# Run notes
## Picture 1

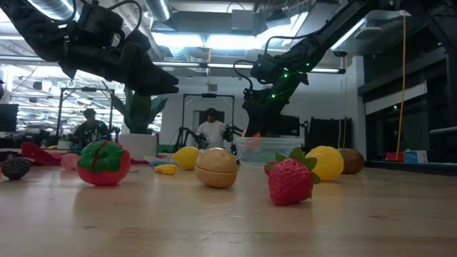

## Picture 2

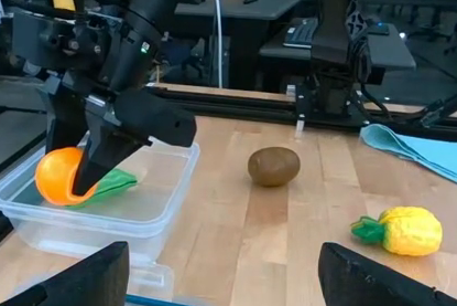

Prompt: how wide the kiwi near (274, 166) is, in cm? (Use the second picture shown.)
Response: approx. 6.4 cm

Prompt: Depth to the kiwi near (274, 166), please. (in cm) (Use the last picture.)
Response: approx. 43.3 cm

